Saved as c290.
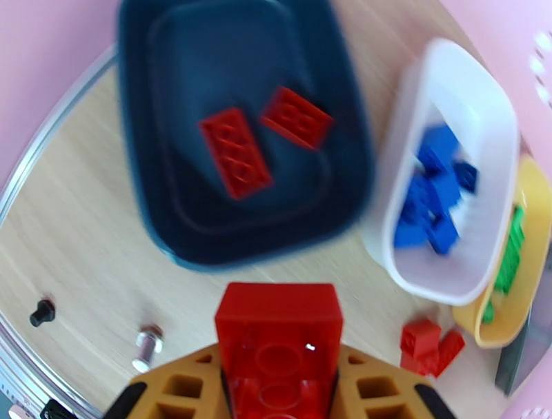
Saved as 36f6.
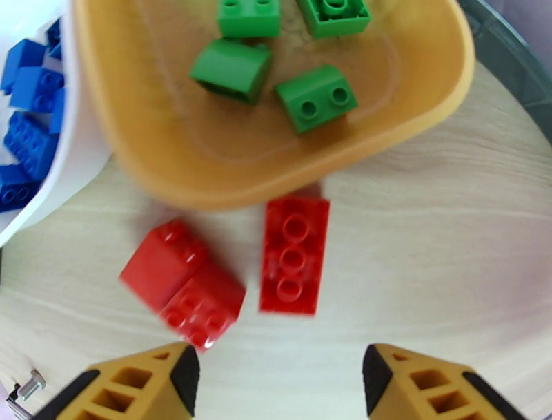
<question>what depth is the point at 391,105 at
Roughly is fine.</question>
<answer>It's roughly 14 centimetres from the lens.</answer>
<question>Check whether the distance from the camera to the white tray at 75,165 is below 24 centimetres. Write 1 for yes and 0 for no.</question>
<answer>1</answer>
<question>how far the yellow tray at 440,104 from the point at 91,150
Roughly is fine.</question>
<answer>Somewhere around 16 centimetres.</answer>
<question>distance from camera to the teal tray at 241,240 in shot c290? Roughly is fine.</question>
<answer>Roughly 23 centimetres from the viewpoint.</answer>
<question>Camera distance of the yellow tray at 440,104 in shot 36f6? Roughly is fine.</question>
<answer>Maybe 9 centimetres.</answer>
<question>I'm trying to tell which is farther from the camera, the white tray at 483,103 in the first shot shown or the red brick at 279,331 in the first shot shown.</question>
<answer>The white tray is farther.</answer>
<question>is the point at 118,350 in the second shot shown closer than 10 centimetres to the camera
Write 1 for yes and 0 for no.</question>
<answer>0</answer>
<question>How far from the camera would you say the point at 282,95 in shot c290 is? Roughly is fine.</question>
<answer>Its depth is about 22 centimetres.</answer>
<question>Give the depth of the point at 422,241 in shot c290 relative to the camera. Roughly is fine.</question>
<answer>About 23 centimetres from the camera.</answer>
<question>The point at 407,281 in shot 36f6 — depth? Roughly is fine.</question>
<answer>The camera is 17 centimetres from the point at 407,281 in shot 36f6.</answer>
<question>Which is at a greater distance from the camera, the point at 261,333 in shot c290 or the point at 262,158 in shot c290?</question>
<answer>The point at 262,158 in shot c290 is further.</answer>
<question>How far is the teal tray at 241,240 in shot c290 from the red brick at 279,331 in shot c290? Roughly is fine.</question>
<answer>Straight line: 17 centimetres.</answer>
